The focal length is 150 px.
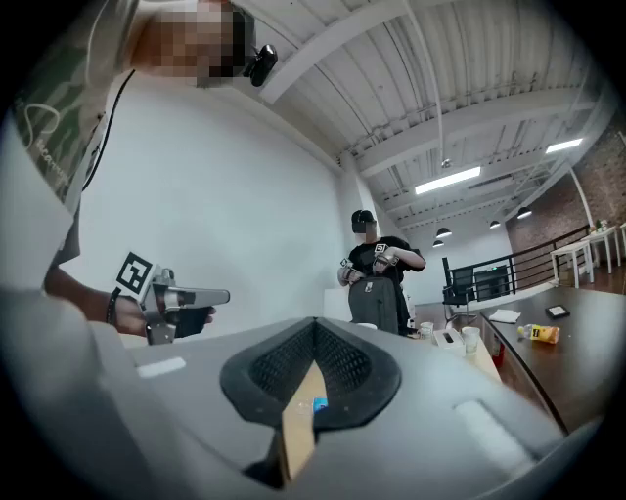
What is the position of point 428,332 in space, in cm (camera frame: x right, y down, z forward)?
(63.7, 46.9, 63.3)

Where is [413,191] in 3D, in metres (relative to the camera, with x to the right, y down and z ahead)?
(2.382, -1.359, 3.043)

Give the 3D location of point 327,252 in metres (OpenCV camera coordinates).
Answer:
(0.117, 0.038, 1.321)

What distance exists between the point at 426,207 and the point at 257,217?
16.167ft

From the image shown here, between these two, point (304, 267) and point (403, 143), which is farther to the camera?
point (403, 143)

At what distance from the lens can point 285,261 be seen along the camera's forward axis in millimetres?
947

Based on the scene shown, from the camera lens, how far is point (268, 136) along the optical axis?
1069 millimetres

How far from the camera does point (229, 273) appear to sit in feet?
2.171

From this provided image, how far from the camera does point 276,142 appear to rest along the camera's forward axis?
1126 millimetres

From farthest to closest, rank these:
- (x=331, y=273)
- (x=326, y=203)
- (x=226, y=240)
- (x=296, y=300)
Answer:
(x=326, y=203) → (x=331, y=273) → (x=296, y=300) → (x=226, y=240)

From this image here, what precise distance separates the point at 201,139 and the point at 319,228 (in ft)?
3.601

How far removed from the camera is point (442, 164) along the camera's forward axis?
79.64 inches

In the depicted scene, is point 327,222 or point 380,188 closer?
point 327,222

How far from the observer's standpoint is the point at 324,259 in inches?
50.00

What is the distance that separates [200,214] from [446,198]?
16.978 feet

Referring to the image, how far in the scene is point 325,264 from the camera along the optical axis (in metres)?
1.261

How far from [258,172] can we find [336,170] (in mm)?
1218

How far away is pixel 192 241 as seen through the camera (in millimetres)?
555

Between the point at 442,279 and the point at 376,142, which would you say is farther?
the point at 442,279

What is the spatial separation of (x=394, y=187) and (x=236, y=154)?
10.401 feet

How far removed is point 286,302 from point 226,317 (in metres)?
0.367

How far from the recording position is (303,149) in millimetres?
1433

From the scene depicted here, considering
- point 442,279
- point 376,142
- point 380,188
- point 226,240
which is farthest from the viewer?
point 442,279
